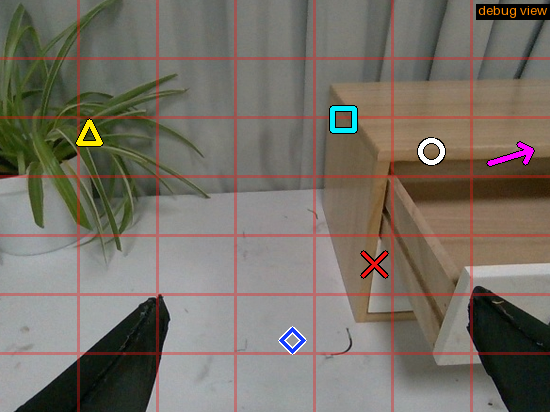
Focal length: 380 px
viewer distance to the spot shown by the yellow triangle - 553mm
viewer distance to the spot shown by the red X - 369mm
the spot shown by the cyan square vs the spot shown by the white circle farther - the spot shown by the cyan square
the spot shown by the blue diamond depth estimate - 397mm
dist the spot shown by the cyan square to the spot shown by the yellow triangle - 370mm
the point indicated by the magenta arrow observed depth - 312mm
